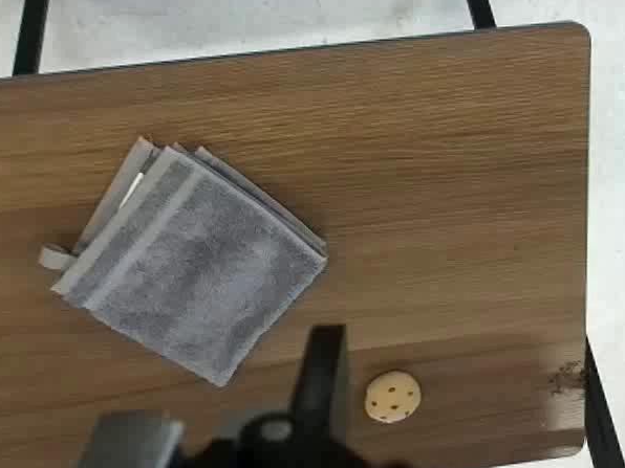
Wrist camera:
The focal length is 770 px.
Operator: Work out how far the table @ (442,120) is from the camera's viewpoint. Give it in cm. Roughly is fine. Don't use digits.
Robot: Sixty-five centimetres
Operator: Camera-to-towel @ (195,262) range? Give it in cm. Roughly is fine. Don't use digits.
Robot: Sixty-eight centimetres
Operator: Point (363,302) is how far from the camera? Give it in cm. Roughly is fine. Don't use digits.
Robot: Seventy-one centimetres
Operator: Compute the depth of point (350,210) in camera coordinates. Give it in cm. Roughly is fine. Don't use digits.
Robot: Sixty-eight centimetres
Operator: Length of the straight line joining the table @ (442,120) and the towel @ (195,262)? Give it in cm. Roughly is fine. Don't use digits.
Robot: Twenty-four centimetres
